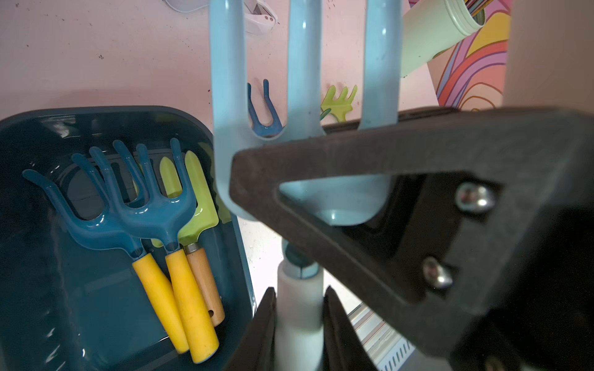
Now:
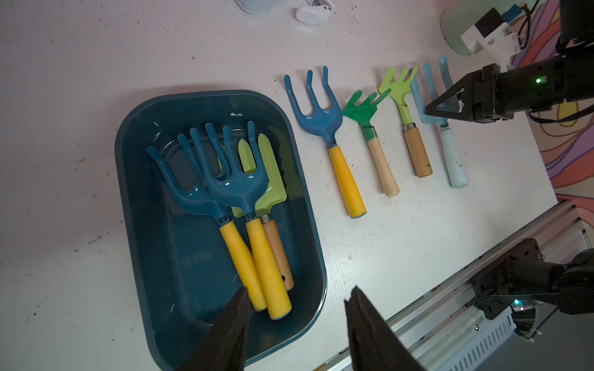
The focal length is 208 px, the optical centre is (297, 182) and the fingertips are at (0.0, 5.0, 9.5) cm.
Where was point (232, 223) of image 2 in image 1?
[149, 256]
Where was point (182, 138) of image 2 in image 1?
[79, 158]
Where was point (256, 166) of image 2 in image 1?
[182, 188]
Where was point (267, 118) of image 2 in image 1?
[196, 135]
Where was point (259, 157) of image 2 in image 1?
[186, 178]
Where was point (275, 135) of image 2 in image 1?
[205, 153]
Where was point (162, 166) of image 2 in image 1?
[50, 191]
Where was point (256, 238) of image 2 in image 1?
[177, 274]
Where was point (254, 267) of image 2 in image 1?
[175, 305]
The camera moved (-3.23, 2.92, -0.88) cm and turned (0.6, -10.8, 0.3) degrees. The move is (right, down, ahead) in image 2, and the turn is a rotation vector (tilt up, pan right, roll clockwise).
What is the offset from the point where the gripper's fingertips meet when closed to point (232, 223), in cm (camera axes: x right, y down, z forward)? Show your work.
Same point in image 1: (149, 256)
Lens distortion: small
Without the rotation = (149, 256) rotated by (-0.6, 10.8, -0.3) degrees = (202, 251)
Shift in x = 202 - 232 = -30 px
Pixels from centre = 202 - 297 = -95 px
Depth = (focal length * move right - pixels from centre * move ahead) / shift = (208 * (-3.23) - (-95) * (-0.88)) / (-30) = (-671.84 - 83.6) / (-30) = -755.44 / (-30) = 25.2 cm
Right of the camera: about -7.9 cm
Down from the camera: about 4.7 cm
From the fingertips = (right, down, depth) - fingertips = (-7.9, 4.7, 25.2) - (0.0, 5.0, 9.5) = (-7.9, -0.3, 15.7) cm
If I closed now, would that point be between the fingertips? no
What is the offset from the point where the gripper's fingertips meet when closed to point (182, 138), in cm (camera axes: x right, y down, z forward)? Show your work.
Same point in image 1: (79, 158)
Lens distortion: small
Without the rotation = (79, 158) rotated by (-0.6, 10.8, -0.3) degrees = (148, 165)
Shift in x = 148 - 182 = -34 px
Pixels from centre = 148 - 297 = -149 px
Depth = (focal length * move right - pixels from centre * move ahead) / shift = (208 * (-3.23) - (-149) * (-0.88)) / (-34) = (-671.84 - 131.12) / (-34) = -802.96 / (-34) = 23.6 cm
Right of the camera: about -13.0 cm
Down from the camera: about -4.7 cm
From the fingertips = (right, down, depth) - fingertips = (-13.0, -4.7, 23.6) - (0.0, 5.0, 9.5) = (-13.0, -9.7, 14.1) cm
If I closed now, would that point be between the fingertips? no
